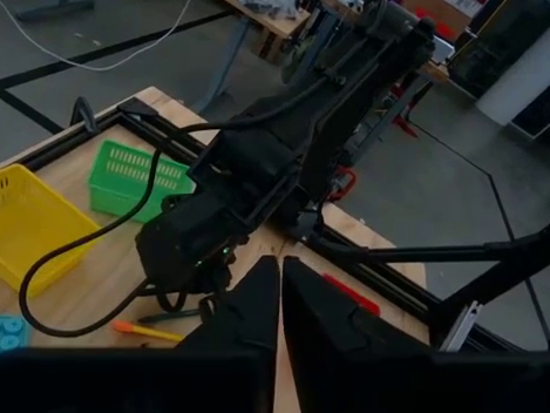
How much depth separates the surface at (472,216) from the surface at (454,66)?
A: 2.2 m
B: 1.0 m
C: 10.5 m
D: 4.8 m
A
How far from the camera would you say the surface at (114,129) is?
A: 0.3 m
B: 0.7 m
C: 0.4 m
B
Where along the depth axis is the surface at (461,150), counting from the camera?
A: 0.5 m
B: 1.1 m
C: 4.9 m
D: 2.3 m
C
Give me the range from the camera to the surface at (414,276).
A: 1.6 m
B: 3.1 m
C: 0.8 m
C
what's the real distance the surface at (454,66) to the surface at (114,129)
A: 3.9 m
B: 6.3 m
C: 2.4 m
B
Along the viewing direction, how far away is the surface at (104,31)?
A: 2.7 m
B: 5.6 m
A
